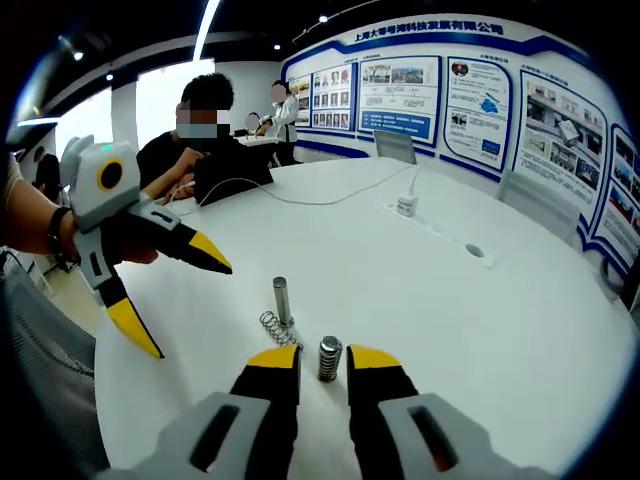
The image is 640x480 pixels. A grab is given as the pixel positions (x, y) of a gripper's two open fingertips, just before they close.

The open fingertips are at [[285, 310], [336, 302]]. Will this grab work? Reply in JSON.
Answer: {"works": false, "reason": "finger_hits_object"}

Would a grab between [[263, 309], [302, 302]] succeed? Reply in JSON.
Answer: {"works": true}

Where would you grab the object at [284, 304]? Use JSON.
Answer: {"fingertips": [[257, 307], [308, 302]]}

